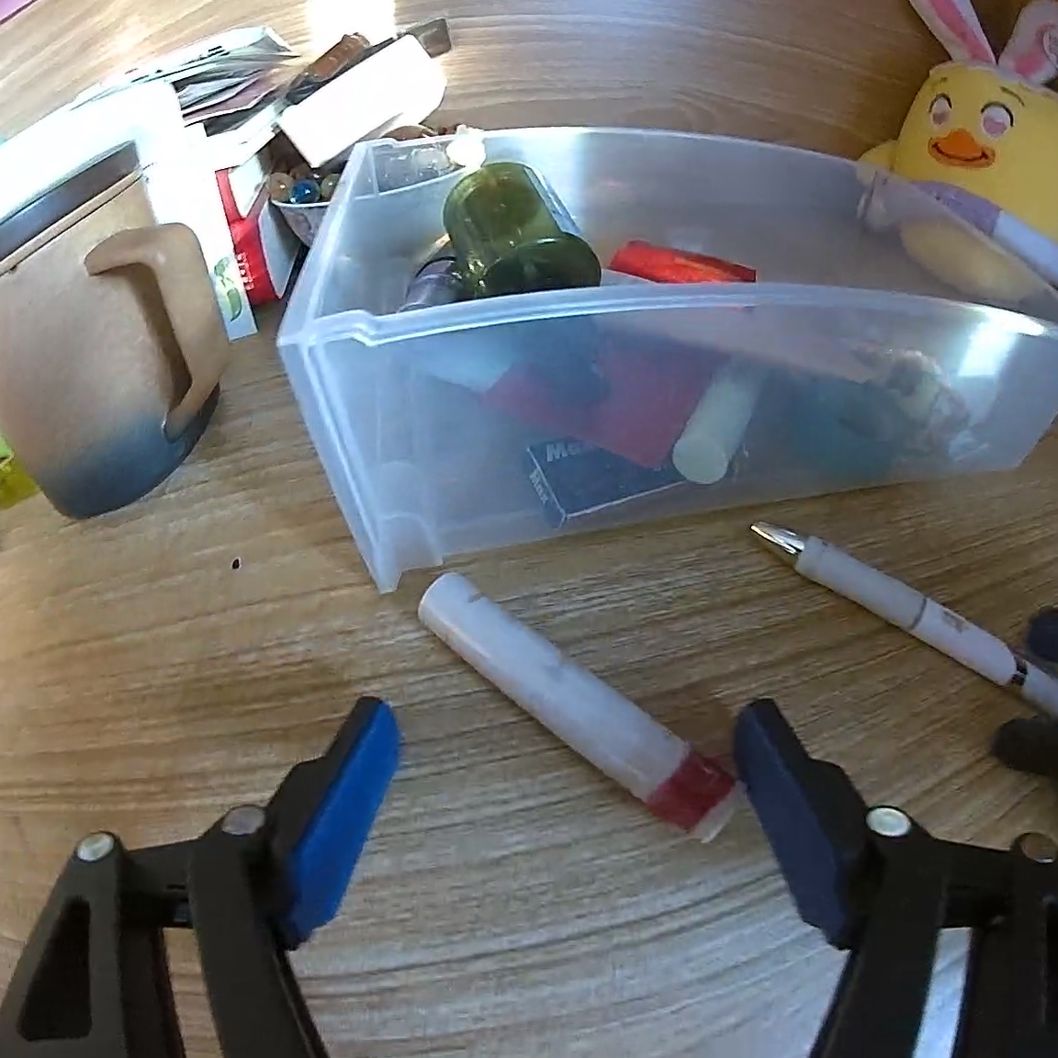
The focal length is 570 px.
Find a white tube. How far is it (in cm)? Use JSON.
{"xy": [586, 713], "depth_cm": 11.6}
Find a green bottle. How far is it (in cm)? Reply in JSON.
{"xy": [514, 236], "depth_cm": 14.4}
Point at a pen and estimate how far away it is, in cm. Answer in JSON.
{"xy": [816, 559], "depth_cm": 14.5}
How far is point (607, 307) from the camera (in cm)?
9.1
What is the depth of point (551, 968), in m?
0.093
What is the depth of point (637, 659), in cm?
13.5
